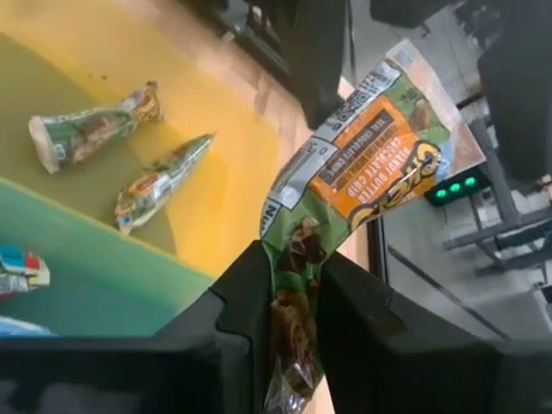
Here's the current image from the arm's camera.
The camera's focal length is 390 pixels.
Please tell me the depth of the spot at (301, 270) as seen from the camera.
Approx. 9.2 centimetres

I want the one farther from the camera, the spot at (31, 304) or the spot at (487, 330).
The spot at (487, 330)

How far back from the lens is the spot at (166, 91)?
Approx. 35.3 centimetres

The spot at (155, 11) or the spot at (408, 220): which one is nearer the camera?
The spot at (155, 11)

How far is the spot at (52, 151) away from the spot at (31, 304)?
Approx. 10.5 centimetres

